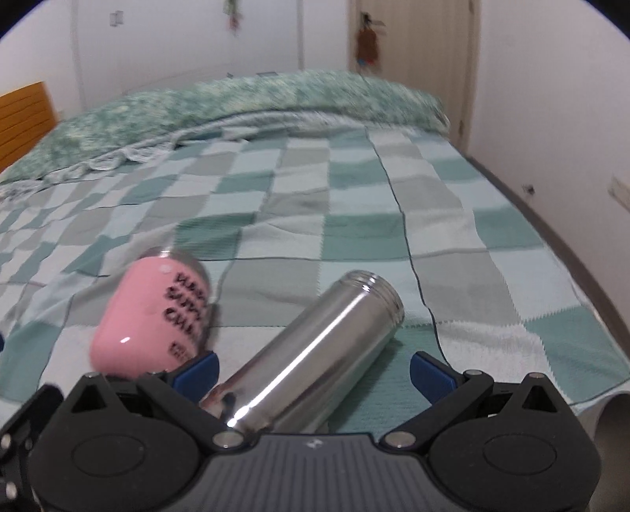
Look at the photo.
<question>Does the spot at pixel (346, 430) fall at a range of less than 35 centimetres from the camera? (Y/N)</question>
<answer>Y.</answer>
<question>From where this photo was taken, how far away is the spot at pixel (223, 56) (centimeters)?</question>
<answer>Close to 135.9 centimetres.</answer>
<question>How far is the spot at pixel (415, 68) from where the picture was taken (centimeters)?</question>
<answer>Approximately 144.0 centimetres.</answer>
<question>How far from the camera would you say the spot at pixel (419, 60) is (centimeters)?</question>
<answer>The depth is 139.8 centimetres.</answer>
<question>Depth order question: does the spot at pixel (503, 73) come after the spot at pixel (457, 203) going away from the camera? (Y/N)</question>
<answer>Y.</answer>
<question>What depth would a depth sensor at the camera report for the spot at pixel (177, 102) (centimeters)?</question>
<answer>Roughly 69.4 centimetres.</answer>
